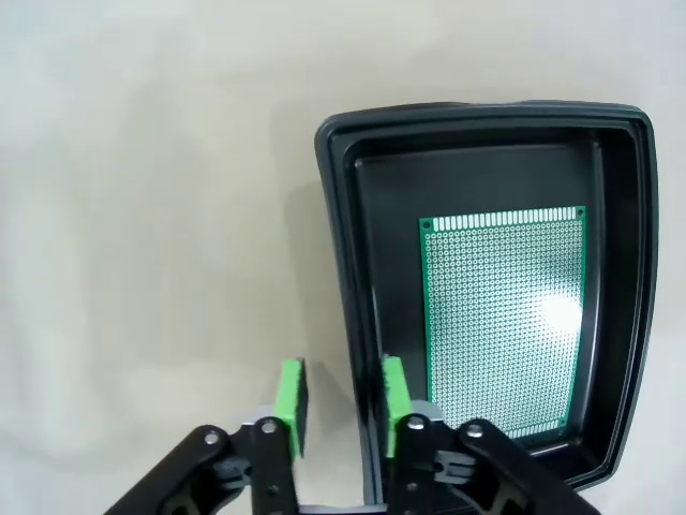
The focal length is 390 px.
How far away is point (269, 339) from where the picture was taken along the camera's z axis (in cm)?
17.1

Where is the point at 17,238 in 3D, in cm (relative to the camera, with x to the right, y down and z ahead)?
(-18.4, -1.4, 16.2)

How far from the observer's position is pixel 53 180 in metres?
0.155

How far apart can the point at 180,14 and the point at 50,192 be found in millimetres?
110

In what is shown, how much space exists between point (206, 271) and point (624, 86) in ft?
0.725

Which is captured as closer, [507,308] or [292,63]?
[292,63]

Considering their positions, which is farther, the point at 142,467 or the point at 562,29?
the point at 142,467

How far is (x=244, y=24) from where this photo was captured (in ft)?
0.460

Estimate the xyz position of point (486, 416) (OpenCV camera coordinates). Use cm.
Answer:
(7.3, 7.8, 17.8)

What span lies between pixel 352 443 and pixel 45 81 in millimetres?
252

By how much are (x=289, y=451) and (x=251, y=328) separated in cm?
8.1

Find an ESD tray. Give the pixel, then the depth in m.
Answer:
[340, 246], 0.124 m

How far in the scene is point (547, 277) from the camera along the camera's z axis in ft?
0.529

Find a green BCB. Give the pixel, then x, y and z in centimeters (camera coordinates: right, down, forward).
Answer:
[505, 322], at (7.5, 2.7, 16.6)

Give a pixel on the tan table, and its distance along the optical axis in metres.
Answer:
[150,215], 0.159 metres

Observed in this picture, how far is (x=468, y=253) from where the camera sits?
6.26 inches

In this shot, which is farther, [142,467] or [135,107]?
[142,467]

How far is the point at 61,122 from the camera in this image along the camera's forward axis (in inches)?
5.86

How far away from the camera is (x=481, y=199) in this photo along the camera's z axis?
0.154 m

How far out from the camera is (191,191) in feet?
0.514
